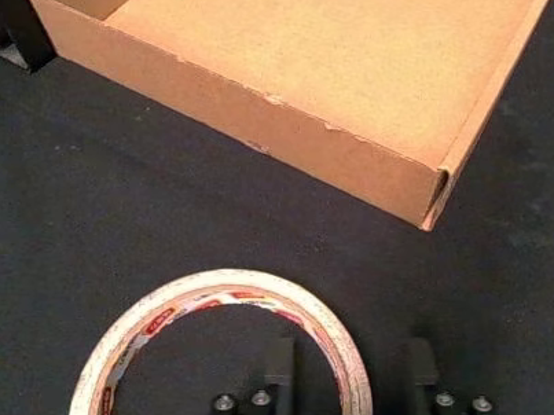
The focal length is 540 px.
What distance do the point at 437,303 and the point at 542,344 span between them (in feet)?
0.125

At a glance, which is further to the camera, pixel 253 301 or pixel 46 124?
pixel 46 124

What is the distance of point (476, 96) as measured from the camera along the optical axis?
24.1 centimetres

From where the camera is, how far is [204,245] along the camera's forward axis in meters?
0.211

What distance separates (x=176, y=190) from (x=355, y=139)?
0.079 m

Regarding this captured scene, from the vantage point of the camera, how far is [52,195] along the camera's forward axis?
228mm

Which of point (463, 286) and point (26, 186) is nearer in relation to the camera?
point (463, 286)

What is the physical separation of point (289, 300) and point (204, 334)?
3.2cm

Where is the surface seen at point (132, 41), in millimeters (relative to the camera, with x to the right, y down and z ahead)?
(-58, -67, 222)

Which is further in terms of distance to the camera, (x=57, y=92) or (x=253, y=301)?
(x=57, y=92)

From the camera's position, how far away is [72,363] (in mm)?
190

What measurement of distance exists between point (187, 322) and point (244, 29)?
0.152 m

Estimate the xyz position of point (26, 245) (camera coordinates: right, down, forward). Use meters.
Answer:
(-0.095, 0.014, 0.216)

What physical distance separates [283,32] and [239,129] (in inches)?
2.82

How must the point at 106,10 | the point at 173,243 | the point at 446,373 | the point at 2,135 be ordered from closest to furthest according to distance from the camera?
the point at 446,373, the point at 173,243, the point at 2,135, the point at 106,10

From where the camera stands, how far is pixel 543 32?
262 millimetres

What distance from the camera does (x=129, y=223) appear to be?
0.716 feet

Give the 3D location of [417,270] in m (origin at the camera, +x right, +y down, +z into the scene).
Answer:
(0.052, 0.023, 0.199)

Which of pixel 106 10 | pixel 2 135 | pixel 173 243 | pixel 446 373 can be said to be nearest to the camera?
pixel 446 373

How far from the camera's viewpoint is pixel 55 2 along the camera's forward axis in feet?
0.769

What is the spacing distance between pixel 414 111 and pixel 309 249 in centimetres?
8.3

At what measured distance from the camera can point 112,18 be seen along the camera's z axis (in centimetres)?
28.2

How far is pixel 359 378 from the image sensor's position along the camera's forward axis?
6.90 inches
